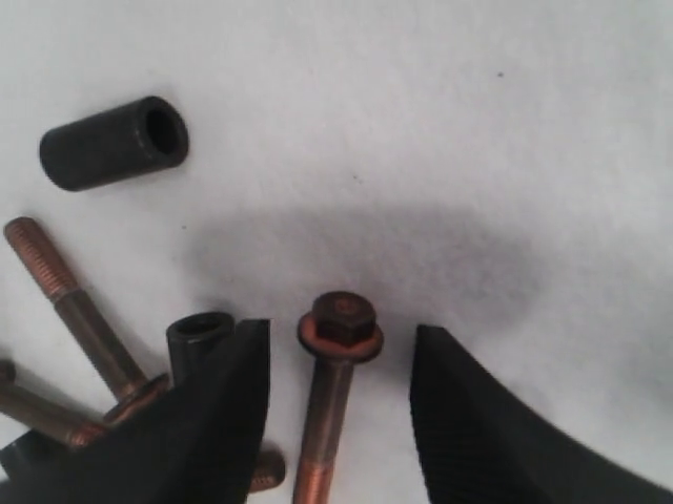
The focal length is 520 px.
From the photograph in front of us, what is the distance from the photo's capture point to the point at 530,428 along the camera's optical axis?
0.255 feet

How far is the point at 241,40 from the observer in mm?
116

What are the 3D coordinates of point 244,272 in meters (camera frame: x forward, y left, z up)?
(0.131, 0.023, -0.011)

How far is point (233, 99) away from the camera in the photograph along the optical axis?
0.120 meters

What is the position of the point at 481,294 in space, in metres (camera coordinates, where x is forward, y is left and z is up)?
(0.113, -0.031, -0.014)

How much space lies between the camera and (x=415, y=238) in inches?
4.50

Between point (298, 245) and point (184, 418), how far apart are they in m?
0.053

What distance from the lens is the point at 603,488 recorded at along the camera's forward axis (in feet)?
0.203

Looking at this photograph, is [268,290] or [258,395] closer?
[258,395]

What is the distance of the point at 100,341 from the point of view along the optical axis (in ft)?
0.456

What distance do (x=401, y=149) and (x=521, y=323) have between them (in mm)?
45

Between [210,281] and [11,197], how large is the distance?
0.066m

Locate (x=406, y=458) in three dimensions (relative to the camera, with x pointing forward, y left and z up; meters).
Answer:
(0.129, -0.017, -0.057)

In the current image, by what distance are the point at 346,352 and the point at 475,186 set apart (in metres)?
0.044

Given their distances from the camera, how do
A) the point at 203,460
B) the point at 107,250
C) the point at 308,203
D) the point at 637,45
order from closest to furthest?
the point at 203,460, the point at 637,45, the point at 308,203, the point at 107,250

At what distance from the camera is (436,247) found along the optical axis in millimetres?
113

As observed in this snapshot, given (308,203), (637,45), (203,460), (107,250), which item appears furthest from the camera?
(107,250)

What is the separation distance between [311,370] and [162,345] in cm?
4.5

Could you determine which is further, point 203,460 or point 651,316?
point 651,316

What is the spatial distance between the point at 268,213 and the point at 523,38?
0.066 meters

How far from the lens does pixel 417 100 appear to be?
107 millimetres

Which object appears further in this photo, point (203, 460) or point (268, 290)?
point (268, 290)

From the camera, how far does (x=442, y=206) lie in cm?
11.1
